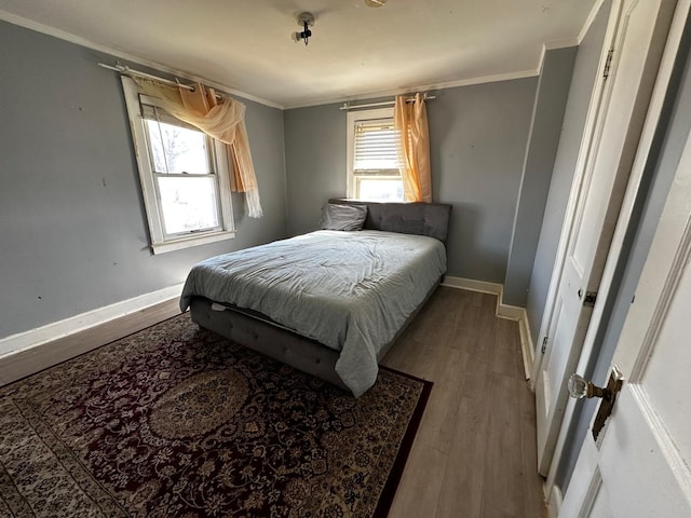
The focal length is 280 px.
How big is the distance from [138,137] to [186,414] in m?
2.53

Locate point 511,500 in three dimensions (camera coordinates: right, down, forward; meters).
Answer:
(0.70, 1.02, 1.17)

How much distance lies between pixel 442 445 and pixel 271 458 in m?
0.85

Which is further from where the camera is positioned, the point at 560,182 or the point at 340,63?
the point at 340,63

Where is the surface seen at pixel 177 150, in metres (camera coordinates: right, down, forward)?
(-1.82, -1.18, 3.01)

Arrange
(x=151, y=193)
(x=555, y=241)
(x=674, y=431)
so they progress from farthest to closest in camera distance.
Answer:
(x=151, y=193) → (x=555, y=241) → (x=674, y=431)

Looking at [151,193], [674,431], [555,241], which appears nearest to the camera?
[674,431]

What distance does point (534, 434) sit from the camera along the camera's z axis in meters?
1.46

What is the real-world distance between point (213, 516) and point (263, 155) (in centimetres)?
391

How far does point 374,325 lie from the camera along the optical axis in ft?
5.42

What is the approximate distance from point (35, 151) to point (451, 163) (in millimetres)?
3800

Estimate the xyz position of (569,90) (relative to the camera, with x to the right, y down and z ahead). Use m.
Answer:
(1.73, -1.30, 2.14)

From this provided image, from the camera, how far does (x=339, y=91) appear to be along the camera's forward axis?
348 cm

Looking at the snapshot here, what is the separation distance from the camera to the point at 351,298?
1644 mm

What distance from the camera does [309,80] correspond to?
3.10 m

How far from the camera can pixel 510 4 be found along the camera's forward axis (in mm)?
1733

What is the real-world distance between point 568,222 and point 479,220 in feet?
5.92

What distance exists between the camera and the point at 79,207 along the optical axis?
7.72ft

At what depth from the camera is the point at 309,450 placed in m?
1.37

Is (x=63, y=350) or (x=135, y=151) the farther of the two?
(x=135, y=151)

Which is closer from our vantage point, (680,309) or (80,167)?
(680,309)

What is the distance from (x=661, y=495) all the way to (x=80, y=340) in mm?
3246

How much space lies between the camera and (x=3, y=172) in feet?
6.48
